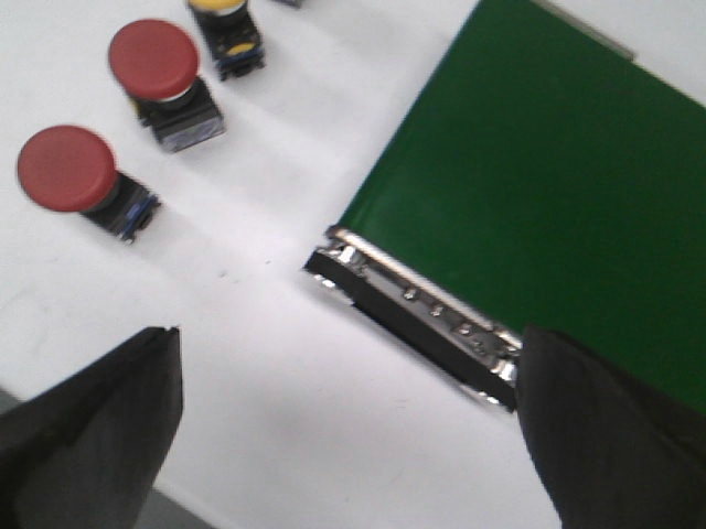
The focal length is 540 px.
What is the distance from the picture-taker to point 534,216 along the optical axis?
0.810ft

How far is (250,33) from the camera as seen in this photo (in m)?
0.28

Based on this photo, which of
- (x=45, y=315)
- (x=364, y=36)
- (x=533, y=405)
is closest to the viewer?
(x=533, y=405)

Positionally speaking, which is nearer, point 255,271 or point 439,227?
point 439,227

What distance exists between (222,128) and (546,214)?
17.8 cm

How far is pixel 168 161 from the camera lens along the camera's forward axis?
0.30 m

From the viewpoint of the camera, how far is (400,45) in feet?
1.09

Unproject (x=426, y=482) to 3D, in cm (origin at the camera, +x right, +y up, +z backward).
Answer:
(3.8, -12.8, -28.7)

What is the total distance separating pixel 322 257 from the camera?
23.3 cm

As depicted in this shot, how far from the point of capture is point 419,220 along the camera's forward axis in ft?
0.79

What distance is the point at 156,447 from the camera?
0.10m

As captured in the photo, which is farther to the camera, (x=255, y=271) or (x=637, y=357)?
(x=255, y=271)

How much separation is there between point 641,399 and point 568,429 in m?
0.02

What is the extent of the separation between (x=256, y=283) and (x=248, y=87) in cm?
11.6

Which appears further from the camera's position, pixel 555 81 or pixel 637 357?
pixel 555 81

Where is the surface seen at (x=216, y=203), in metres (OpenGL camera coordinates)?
(-0.077, 0.021, -0.302)

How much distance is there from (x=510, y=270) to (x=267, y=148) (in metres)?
0.15

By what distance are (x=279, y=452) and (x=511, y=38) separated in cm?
23.7

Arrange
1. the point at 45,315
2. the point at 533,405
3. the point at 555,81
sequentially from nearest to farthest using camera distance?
1. the point at 533,405
2. the point at 555,81
3. the point at 45,315

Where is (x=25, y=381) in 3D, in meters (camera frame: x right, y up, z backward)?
(-0.165, -0.071, -0.274)

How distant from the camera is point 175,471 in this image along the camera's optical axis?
274 millimetres

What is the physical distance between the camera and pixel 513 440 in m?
0.30
